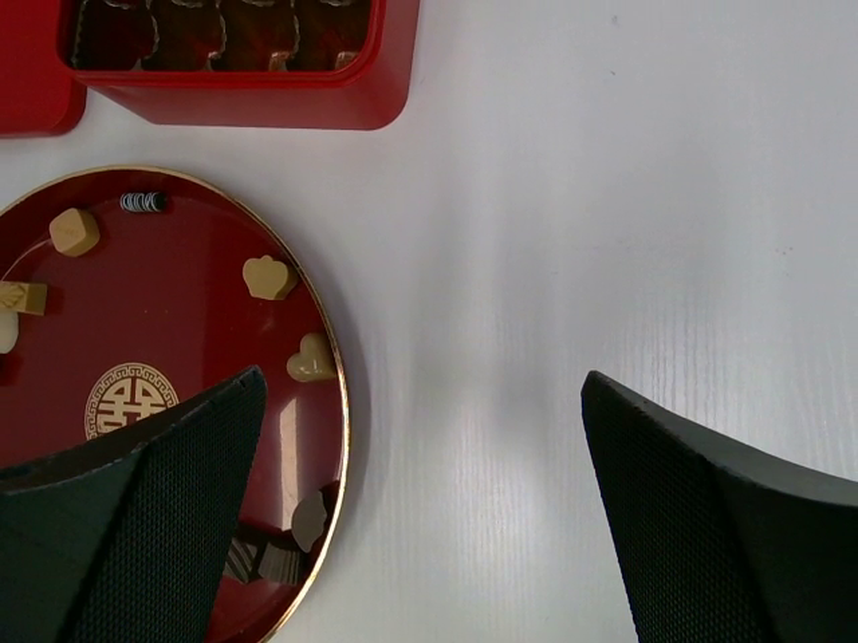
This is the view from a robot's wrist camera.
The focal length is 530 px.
1. Checking alignment with the red lid: does the arm go left or right?
Left, I think.
2. Right or left: which way to slide the gripper toward the red plate seen at 158,298?
Going by the photo, left.
3. Need depth of the red plate seen at 158,298 from the camera. [centimeters]
Looks like 32.1 cm.
4. How far in the gripper's pointing direction does the red lid lie beyond the fingertips, in centimeters?
25.1 cm or so.
